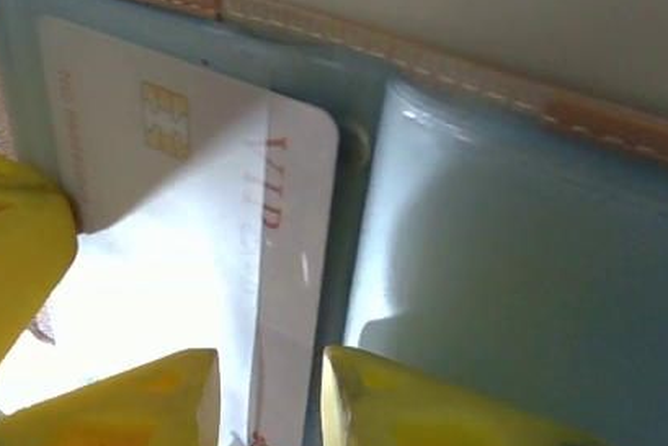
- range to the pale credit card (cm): 10.3
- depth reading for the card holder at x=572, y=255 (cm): 7.4
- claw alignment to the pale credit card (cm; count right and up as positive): -1.2, 2.3
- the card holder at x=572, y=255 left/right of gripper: right
